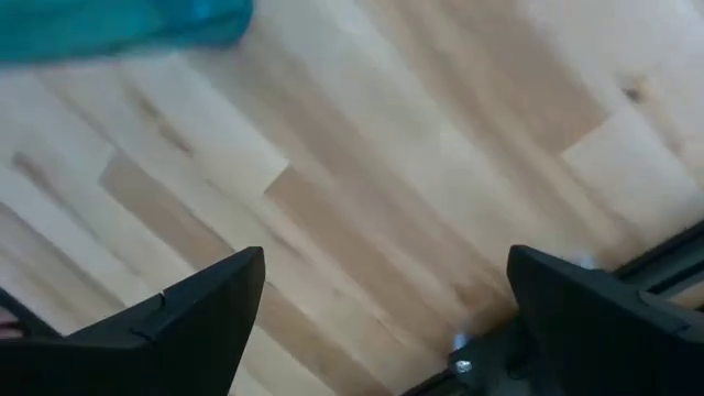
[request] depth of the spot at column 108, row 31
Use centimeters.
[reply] 22.9 centimeters
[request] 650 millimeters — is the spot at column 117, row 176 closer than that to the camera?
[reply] Yes
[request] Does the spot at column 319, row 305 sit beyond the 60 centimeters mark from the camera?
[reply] No
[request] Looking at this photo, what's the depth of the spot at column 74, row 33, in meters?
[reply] 0.233 meters
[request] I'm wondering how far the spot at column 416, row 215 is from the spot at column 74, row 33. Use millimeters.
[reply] 256 millimeters
